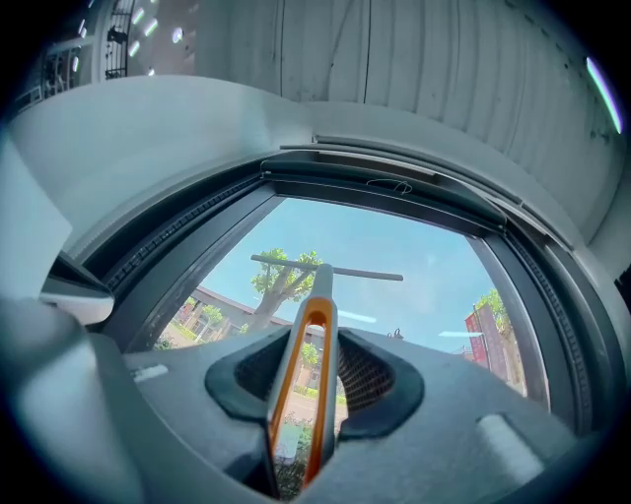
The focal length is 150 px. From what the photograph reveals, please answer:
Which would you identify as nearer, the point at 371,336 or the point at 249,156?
the point at 371,336

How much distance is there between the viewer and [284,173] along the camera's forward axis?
0.403 meters

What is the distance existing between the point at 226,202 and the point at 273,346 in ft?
1.078

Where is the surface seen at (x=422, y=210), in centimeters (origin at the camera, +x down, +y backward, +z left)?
(-11.7, -34.6, -28.5)

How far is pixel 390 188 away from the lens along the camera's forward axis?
0.345m

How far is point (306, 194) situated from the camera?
451 mm

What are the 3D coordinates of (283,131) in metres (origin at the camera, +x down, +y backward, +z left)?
(-0.526, -0.532, 0.141)

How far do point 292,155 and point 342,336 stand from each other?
0.759 metres

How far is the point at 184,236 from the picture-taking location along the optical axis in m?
0.212

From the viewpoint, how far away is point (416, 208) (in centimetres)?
34.8

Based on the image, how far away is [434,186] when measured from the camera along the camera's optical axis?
333 mm

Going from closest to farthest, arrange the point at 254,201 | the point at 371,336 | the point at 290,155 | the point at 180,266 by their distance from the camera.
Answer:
the point at 371,336, the point at 180,266, the point at 254,201, the point at 290,155

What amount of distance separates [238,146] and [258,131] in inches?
4.64

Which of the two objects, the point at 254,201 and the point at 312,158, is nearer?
the point at 254,201

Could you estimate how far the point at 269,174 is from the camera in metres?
0.402

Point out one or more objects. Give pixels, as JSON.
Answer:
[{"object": "squeegee", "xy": [314, 294]}]

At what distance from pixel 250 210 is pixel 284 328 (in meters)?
0.373

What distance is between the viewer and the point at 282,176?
1.299 ft
